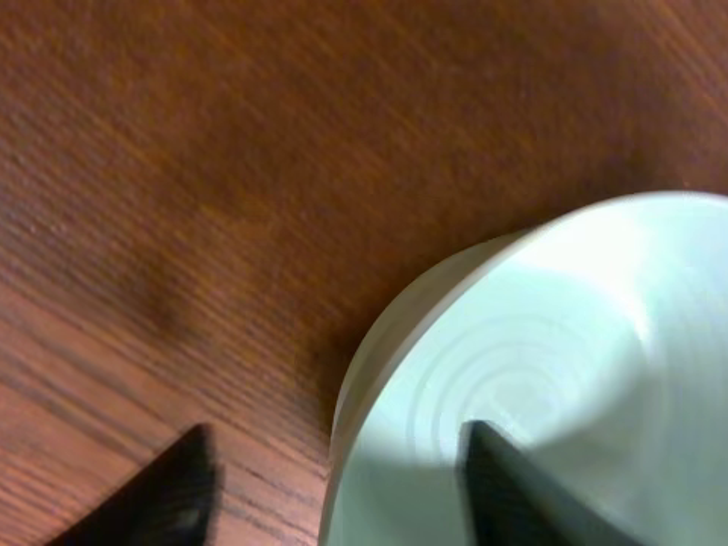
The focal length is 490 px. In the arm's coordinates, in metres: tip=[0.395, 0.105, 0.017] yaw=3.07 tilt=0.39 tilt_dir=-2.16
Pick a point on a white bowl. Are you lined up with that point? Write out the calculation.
White bowl: at (618, 334)
Going straight down, the gripper lands at: (318, 395)
Offset right in the picture ≈ 0.084 m
Offset up in the picture ≈ 0.012 m
Picture right, in the arm's axes = (cos(yaw), sin(yaw)) = (cos(3.07), sin(3.07)) = (-0.997, 0.072)
Picture up, in the arm's axes = (-sin(yaw), cos(yaw)) = (-0.072, -0.997)
Move = offset right × picture right + offset up × picture up = 0.084 × (-0.997, 0.072) + 0.012 × (-0.072, -0.997) = (-0.085, -0.006) m
Target = tip + move = (0.395, 0.105) + (-0.085, -0.006) = (0.310, 0.099) m
Length of the move = √((-0.085)² + (-0.006)²) = 0.085 m
Lined up (within 0.02 m)? 0.085 ≥ 0.02, so no
